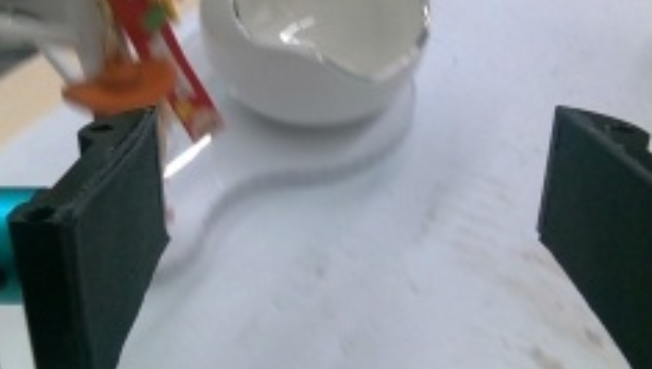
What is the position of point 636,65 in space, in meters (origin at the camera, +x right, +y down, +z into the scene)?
(0.234, -0.091, 0.458)

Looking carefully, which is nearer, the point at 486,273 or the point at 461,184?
the point at 486,273

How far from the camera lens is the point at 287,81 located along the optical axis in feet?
1.018

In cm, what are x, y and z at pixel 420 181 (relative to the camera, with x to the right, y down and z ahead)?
(5.6, -0.2, 36.4)

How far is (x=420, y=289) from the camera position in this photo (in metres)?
0.314

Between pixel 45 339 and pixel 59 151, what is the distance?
1.027 ft

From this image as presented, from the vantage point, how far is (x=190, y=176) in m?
0.334

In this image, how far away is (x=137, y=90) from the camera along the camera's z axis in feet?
0.692

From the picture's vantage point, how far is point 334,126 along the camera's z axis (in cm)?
36.9

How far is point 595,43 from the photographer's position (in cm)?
47.4

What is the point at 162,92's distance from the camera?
217 millimetres

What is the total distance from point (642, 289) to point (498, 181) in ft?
0.959

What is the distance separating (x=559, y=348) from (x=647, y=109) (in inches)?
8.37

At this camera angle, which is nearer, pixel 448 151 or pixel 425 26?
pixel 425 26

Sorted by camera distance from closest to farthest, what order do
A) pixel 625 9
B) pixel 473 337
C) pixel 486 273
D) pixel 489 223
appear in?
pixel 473 337 < pixel 486 273 < pixel 489 223 < pixel 625 9

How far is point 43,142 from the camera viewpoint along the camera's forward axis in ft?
1.181

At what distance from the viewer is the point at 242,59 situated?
0.309 m

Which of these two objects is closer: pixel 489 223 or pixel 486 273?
pixel 486 273

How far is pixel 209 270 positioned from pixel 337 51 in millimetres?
164

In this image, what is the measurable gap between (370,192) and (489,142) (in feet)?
0.303

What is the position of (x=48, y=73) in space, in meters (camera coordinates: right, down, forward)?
(-0.195, -0.078, 0.409)

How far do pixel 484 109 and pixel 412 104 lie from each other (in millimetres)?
54

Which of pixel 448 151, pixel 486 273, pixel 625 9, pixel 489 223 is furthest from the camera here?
pixel 625 9
